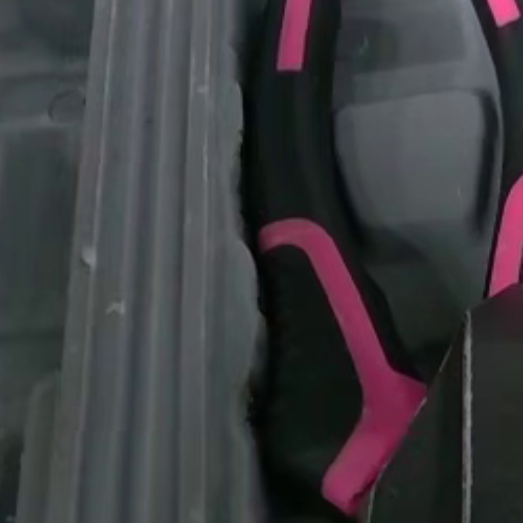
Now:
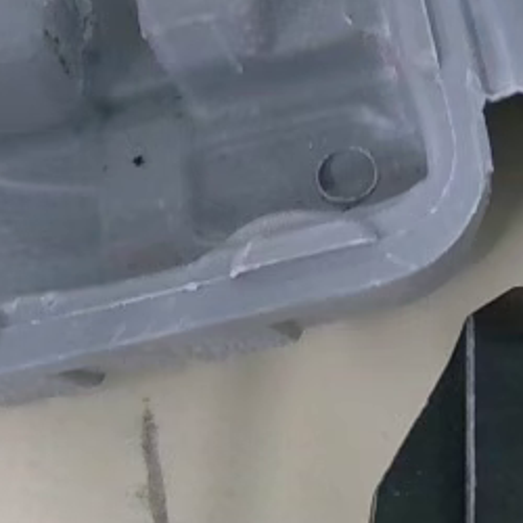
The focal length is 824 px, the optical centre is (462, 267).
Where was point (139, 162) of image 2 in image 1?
out of view
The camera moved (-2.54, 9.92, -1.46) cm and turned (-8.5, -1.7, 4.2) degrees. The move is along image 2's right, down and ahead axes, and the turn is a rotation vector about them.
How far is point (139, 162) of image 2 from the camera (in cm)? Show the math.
In image 1: out of view, so can't triangulate
Estimated depth ≈ 11.0 cm
